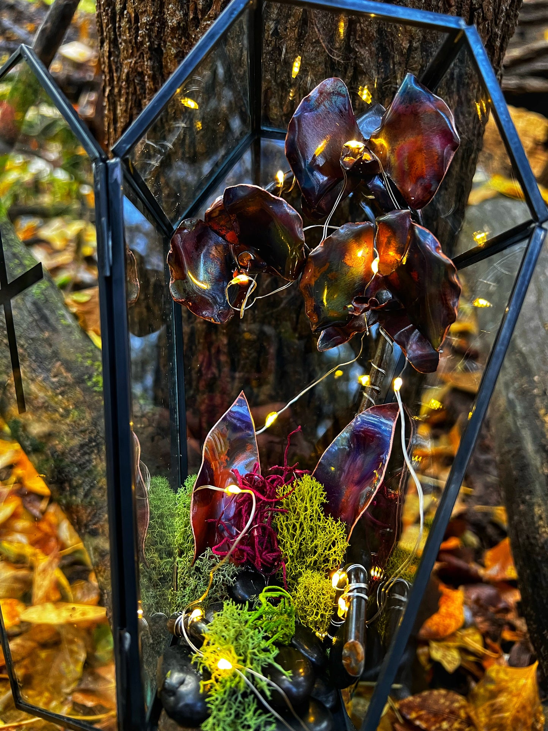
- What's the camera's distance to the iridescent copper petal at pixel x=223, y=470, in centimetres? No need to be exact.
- Roughly 28 cm
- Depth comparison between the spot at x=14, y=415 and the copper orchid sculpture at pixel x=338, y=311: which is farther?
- The spot at x=14, y=415
